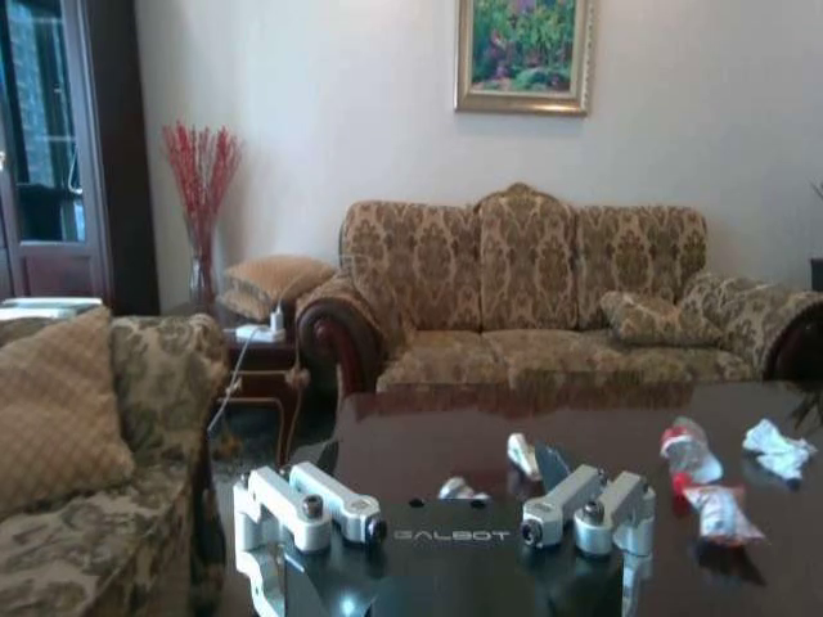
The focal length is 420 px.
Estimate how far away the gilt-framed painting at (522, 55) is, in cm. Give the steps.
Actual size: about 80.7 cm
Edge pixels: (456, 53), (591, 58)
Size in pixels = sqrt((591 - 456)^2 + (58 - 53)^2) = 135 px
Depth = focal length * actual size / size in pixels = 420 * 80.7 / 135 = 251.1 cm
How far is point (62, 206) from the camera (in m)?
2.103
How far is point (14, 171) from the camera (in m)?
2.048
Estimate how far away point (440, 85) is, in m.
2.480
